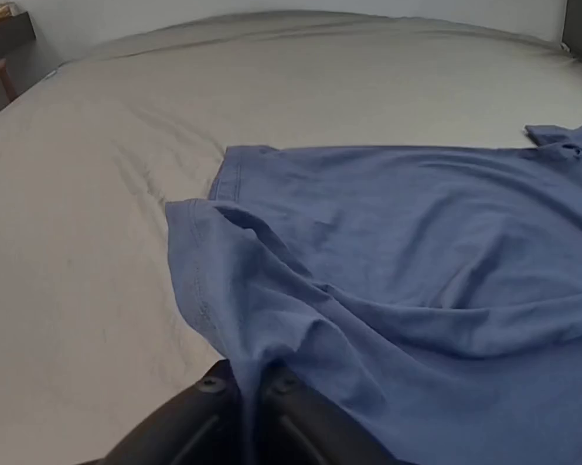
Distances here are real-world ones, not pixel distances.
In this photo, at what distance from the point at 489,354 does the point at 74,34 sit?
155.5 cm

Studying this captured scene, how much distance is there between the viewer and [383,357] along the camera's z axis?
195mm

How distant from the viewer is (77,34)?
0.99 metres

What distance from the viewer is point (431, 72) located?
1.919 ft

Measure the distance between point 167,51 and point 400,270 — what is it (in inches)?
33.32

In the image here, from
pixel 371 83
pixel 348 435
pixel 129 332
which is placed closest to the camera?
pixel 348 435

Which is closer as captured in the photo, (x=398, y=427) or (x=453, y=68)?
(x=398, y=427)

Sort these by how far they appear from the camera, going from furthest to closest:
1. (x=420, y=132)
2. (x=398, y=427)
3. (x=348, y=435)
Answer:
(x=420, y=132) > (x=398, y=427) > (x=348, y=435)

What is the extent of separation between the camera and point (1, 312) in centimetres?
22.7

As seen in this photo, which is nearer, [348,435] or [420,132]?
[348,435]

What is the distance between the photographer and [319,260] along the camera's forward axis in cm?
27.2

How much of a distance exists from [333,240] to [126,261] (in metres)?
0.18

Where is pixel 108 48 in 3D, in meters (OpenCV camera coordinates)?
(-0.618, -0.641, 0.917)

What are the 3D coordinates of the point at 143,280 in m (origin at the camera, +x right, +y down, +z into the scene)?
(-0.123, 0.042, 0.259)

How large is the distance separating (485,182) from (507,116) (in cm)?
22.6

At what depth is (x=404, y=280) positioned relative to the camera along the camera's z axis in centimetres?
25.6

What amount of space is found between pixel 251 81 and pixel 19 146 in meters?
0.46

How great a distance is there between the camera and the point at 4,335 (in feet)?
0.69

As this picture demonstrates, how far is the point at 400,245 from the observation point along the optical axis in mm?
282

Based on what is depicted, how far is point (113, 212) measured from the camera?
32.0cm

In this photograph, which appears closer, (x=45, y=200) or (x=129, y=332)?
(x=129, y=332)

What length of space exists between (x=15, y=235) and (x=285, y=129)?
1.204 feet

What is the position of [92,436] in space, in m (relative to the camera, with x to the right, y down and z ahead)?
(-0.127, 0.139, 0.168)
